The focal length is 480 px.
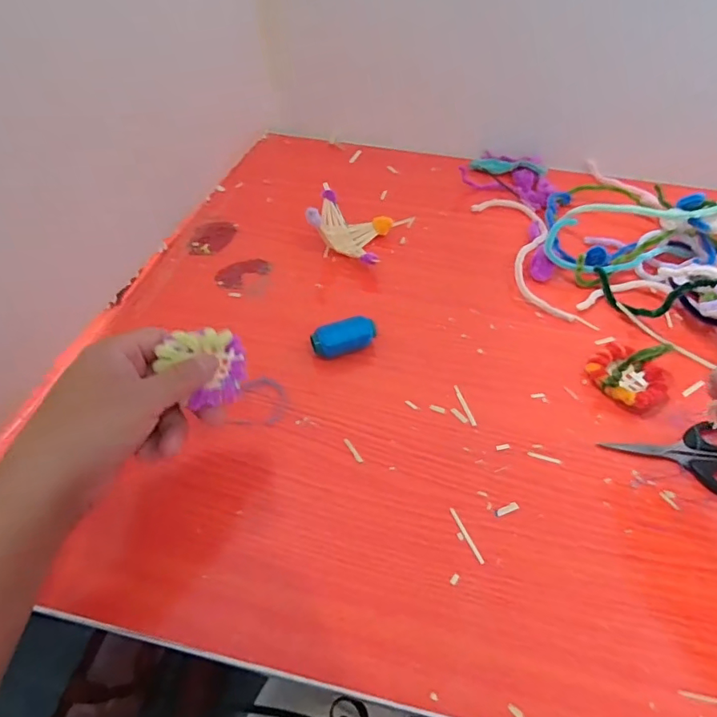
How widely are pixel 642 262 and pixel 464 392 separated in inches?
9.94

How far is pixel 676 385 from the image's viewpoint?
404 mm

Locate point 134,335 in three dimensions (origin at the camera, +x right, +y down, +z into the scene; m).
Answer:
(-0.139, -0.014, 0.300)

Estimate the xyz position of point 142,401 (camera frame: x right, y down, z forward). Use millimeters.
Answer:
(-123, 25, 275)

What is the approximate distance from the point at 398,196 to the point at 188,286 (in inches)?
10.66

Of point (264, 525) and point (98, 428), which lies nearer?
point (98, 428)

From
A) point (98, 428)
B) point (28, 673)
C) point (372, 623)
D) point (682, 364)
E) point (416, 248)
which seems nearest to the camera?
point (98, 428)

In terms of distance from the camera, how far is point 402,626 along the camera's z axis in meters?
0.29

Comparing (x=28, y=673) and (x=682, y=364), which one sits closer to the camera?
(x=682, y=364)

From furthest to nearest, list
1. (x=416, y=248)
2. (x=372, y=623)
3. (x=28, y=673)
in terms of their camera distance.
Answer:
(x=28, y=673), (x=416, y=248), (x=372, y=623)

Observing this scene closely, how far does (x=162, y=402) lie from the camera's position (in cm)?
28.2

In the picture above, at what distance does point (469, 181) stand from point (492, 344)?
257 mm

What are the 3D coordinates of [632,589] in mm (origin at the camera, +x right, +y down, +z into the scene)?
(175, 147, 307)

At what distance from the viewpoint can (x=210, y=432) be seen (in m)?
0.38

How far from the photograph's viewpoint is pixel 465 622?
294mm

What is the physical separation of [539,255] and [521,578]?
31.0 centimetres

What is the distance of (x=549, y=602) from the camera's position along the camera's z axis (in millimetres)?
300

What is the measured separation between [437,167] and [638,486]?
1.428 feet

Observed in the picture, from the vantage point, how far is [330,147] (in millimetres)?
645

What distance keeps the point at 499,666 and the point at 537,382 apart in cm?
21.4

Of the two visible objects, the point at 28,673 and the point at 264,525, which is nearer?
the point at 264,525

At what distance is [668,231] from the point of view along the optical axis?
482mm

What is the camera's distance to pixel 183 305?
45.2 cm
